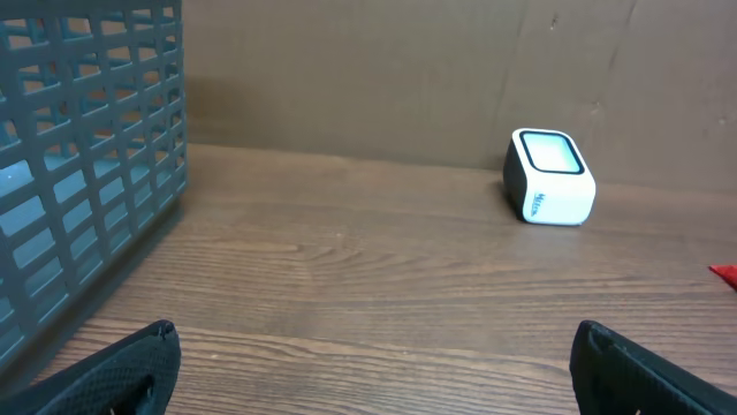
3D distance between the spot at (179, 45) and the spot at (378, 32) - 29.0 cm.
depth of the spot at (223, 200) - 47.0 cm.
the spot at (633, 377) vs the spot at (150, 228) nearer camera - The spot at (633, 377).
